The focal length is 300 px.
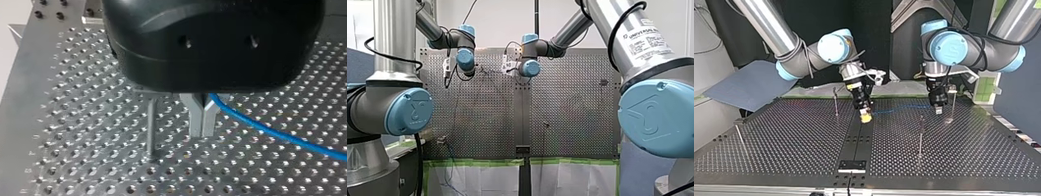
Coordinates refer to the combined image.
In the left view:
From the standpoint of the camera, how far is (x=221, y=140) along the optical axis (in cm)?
34.7

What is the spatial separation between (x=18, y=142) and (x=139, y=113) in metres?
0.132

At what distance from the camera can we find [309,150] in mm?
344

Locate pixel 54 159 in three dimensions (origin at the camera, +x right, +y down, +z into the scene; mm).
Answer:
(-124, 64, 313)

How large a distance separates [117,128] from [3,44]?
0.227 meters

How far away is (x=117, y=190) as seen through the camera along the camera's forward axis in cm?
29.9

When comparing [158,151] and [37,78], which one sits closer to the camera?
[158,151]

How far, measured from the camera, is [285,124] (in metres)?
0.363

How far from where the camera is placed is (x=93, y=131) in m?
0.336

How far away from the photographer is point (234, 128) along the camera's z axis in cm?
35.3

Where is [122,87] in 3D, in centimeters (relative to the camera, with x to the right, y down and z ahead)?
(-6.4, -1.3, 37.4)

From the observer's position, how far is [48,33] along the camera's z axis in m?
0.418

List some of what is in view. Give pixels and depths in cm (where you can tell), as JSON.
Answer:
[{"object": "cable", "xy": [287, 136]}, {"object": "thin post", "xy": [150, 129], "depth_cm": 27.5}]

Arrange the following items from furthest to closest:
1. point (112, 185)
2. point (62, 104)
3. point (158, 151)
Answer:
point (62, 104) > point (158, 151) > point (112, 185)

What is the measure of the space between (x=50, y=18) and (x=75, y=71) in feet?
0.350

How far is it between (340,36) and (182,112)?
296mm

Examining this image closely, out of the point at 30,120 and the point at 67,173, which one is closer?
the point at 67,173

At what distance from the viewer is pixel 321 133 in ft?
1.188
